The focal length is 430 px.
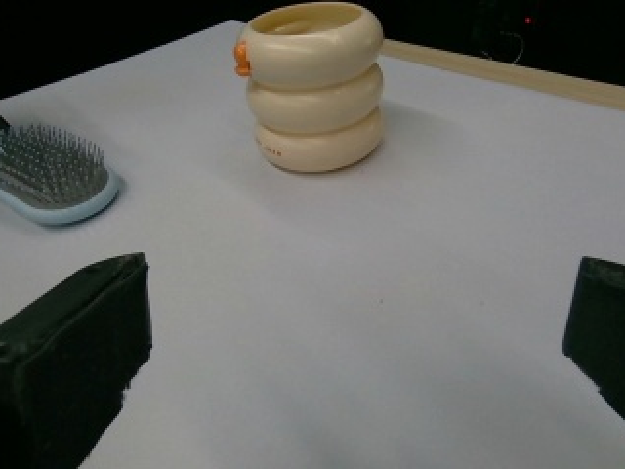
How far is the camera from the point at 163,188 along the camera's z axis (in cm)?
33.4

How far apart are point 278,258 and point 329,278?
3.6cm

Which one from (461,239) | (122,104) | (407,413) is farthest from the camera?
(122,104)

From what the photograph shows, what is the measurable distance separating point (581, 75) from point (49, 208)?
1.589 metres

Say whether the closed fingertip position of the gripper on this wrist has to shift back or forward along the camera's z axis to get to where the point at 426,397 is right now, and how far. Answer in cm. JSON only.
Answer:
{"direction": "forward", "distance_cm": 7.1}

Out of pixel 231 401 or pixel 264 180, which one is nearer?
pixel 231 401

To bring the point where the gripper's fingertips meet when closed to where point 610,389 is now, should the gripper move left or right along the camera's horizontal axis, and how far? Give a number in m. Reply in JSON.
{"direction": "right", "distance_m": 0.046}

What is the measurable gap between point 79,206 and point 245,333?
17.6 cm

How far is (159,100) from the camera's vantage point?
18.56 inches

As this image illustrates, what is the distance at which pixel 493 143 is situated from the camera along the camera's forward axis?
328 mm

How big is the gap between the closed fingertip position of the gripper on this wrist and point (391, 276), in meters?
0.132

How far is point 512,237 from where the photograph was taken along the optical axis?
250mm

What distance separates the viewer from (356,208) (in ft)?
0.944

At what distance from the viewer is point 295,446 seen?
17.5cm

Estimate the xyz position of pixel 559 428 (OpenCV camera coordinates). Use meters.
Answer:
(0.099, 0.078, 0.168)

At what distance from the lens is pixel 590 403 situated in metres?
0.174

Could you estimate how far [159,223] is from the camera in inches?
11.87

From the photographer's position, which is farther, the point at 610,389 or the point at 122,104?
the point at 122,104

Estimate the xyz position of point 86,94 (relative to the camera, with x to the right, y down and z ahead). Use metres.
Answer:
(-0.272, -0.169, 0.511)

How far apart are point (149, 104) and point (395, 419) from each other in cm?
42.0

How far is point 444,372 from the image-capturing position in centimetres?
19.1

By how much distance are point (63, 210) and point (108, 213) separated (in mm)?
30

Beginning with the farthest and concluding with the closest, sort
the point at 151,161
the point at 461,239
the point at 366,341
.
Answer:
1. the point at 151,161
2. the point at 461,239
3. the point at 366,341

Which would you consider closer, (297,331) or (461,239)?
(297,331)

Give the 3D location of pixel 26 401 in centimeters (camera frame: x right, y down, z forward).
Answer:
(-3.7, 2.2, 5.5)

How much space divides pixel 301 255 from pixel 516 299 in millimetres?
121

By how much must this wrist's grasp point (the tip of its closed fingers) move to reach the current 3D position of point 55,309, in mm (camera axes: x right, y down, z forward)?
(-48, 5, -48)
